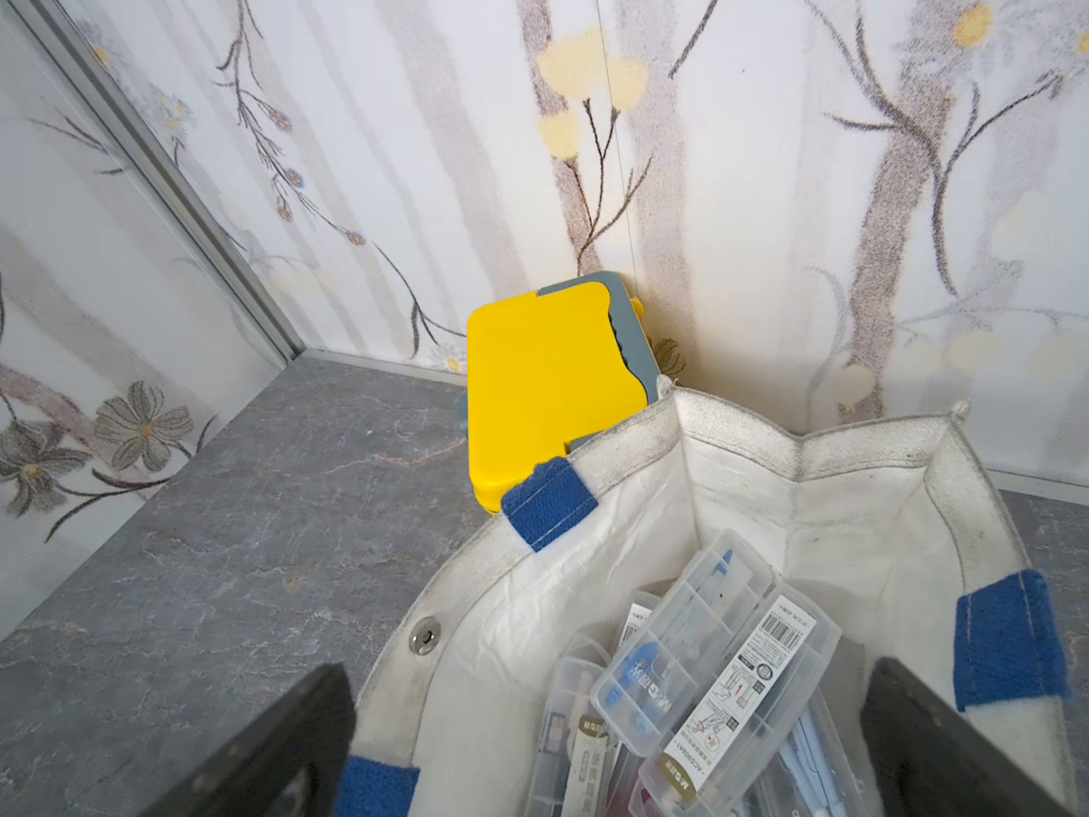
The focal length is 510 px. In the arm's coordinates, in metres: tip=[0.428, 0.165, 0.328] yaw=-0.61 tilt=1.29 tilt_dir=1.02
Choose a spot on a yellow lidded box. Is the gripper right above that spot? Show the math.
Yellow lidded box: at (551, 389)
Spot straight below the gripper: below the picture
Error right in the picture ≈ -0.072 m
Error up in the picture ≈ 0.274 m
Picture right, in the arm's axes = (cos(yaw), sin(yaw)) = (cos(-0.61), sin(-0.61)) = (0.820, -0.573)
Picture up, in the arm's axes = (-sin(yaw), cos(yaw)) = (0.573, 0.820)
Move = error right × picture right + error up × picture up = -0.072 × (0.820, -0.573) + 0.274 × (0.573, 0.820) = (0.098, 0.266) m
Target = tip + move = (0.428, 0.165) + (0.098, 0.266) = (0.526, 0.431) m
Distance to move = √(0.098² + 0.266²) = 0.283 m
Lined up (within 0.02 m)? 0.283 ≥ 0.02, so no
